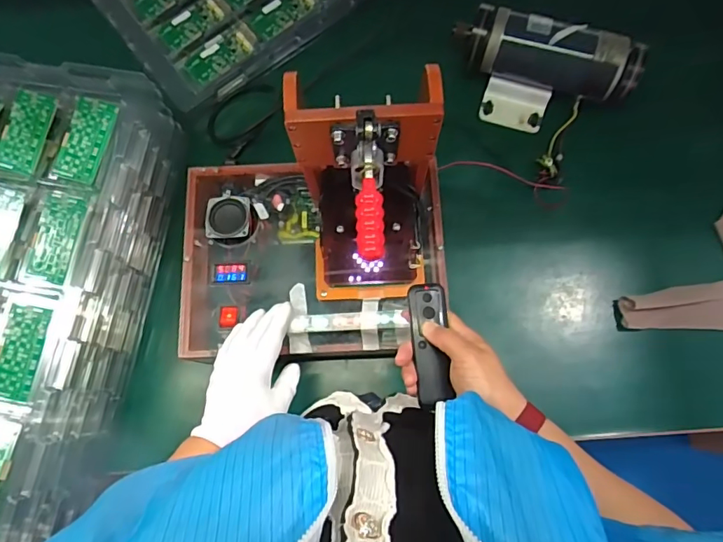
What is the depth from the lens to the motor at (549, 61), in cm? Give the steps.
Opposite edges: (452, 32), (642, 73)
Actual size across the line of sight ~ 26.0 cm
Size in pixels = sqrt((642 - 452)**2 + (73 - 32)**2) = 194 px
Focal length ~ 490 px
Distance = focal length * actual size / size in pixels = 490 * 26.0 / 194 = 65.7 cm
